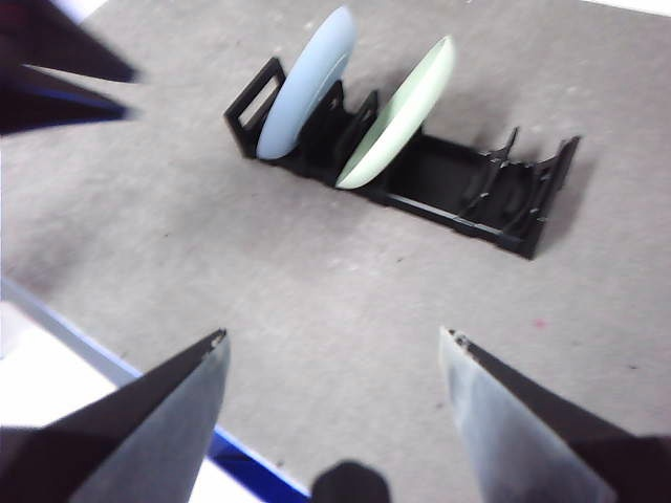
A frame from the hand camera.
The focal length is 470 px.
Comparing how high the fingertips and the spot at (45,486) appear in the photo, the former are higher.
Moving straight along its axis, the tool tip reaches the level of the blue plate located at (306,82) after 0.392 m.
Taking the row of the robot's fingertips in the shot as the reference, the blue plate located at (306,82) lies above it.
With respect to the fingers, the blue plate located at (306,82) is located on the left.
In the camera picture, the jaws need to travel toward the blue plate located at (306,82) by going up.
